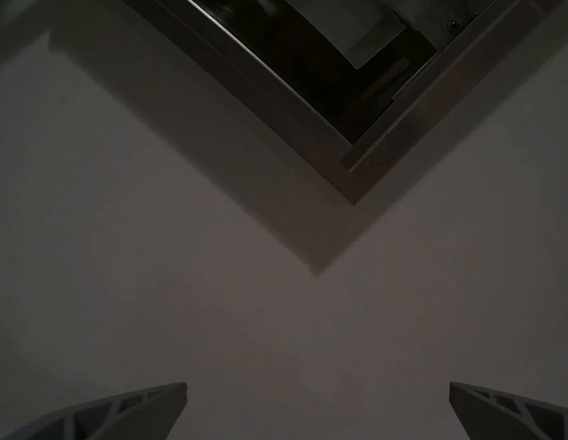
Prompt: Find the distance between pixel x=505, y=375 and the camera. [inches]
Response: Maybe 13.9 inches.

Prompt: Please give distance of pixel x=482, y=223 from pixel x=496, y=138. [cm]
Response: Around 7.0 centimeters.

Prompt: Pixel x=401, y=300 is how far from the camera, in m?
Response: Maybe 0.346 meters.

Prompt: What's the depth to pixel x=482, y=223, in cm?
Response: Depth: 31.0 centimeters.

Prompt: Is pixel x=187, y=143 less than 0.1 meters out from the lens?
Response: no

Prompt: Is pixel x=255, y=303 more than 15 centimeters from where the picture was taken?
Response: yes

